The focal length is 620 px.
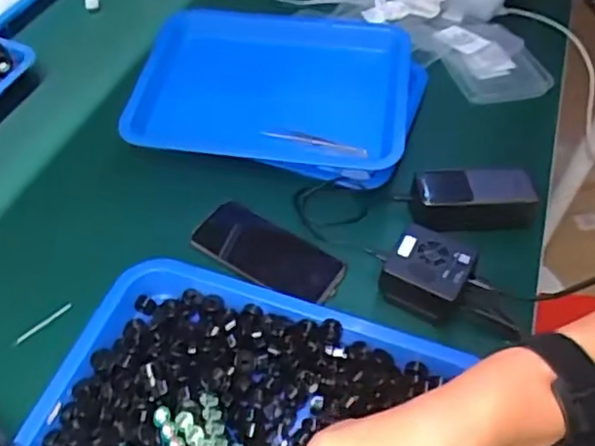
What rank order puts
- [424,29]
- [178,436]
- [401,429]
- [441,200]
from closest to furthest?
1. [401,429]
2. [178,436]
3. [441,200]
4. [424,29]

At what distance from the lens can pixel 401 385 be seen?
1.861 feet

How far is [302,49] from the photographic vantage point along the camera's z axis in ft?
2.641

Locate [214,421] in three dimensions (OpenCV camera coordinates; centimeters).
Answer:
(-6.8, 16.0, 51.3)

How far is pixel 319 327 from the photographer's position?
60.4 centimetres

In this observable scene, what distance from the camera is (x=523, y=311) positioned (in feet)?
2.090

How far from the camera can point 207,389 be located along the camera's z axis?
532mm

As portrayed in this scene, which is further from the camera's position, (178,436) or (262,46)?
(262,46)

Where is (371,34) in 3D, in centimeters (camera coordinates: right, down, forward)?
(9.3, -23.8, 78.4)

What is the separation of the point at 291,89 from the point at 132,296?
0.356 meters

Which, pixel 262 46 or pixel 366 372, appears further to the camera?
pixel 262 46

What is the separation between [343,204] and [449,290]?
168 millimetres

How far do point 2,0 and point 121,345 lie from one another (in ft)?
2.030

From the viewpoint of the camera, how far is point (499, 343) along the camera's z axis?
632mm

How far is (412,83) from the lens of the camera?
81.6cm

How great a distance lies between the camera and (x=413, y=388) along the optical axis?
0.563 m

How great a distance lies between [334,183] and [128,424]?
1.140ft

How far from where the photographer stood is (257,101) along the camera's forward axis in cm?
81.3

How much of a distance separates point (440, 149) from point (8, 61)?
0.588m

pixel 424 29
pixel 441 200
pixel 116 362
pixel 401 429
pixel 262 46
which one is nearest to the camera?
pixel 401 429

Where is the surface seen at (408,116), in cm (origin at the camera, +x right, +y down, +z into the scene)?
(14.5, -14.0, 82.7)

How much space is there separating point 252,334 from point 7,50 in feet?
1.712

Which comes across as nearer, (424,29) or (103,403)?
(103,403)
